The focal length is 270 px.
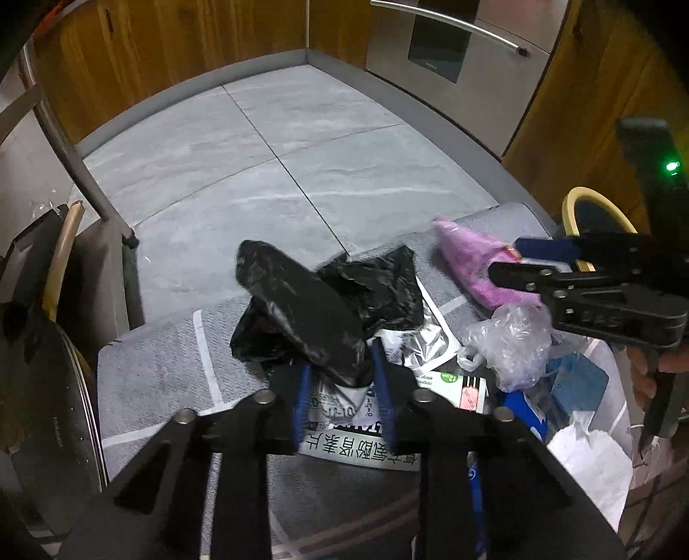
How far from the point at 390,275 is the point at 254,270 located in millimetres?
73

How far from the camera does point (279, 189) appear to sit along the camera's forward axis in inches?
22.35

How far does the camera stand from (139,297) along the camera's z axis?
431 mm

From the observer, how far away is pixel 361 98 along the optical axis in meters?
0.814

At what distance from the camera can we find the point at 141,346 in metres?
0.171

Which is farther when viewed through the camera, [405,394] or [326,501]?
[326,501]

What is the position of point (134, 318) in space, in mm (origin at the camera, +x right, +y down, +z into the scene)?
(-416, 71, 410)

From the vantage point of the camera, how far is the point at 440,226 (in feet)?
0.631

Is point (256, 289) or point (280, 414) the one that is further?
point (256, 289)

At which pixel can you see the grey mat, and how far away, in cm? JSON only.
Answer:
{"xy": [159, 379], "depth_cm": 16.2}

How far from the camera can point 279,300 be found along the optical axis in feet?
0.375

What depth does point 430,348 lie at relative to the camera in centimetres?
16.9

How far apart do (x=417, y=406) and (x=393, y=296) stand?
0.073m

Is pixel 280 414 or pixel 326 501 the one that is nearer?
pixel 280 414

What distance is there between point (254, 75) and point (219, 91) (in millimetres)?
203

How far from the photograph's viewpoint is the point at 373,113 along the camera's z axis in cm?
75.8

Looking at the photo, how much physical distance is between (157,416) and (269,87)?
3.826ft

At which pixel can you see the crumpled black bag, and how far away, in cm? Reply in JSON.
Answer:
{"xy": [302, 310], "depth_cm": 11.3}

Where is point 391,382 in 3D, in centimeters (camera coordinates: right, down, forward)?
(1.8, 3.6, 9.0)
